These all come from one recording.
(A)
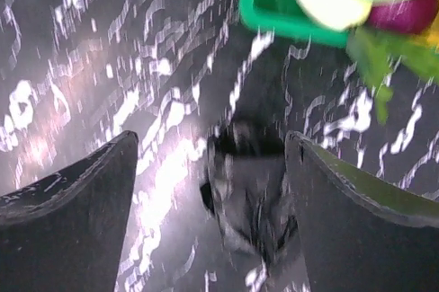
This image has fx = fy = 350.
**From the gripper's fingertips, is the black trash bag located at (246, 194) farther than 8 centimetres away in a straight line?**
Yes

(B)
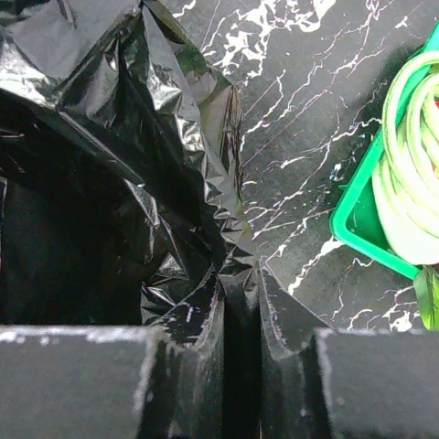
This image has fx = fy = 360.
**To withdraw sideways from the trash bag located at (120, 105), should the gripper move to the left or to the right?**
Right

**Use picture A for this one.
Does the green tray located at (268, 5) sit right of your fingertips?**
Yes

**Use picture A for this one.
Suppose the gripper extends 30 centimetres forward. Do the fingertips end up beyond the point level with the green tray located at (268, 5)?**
Yes

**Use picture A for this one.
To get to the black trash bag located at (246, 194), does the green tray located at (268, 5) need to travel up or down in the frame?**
Down

